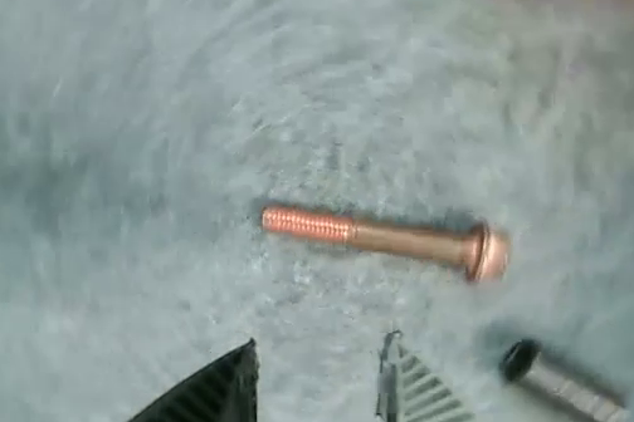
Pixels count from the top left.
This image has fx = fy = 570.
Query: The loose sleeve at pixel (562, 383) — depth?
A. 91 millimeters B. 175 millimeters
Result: B
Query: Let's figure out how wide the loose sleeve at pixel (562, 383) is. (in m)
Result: 0.014 meters
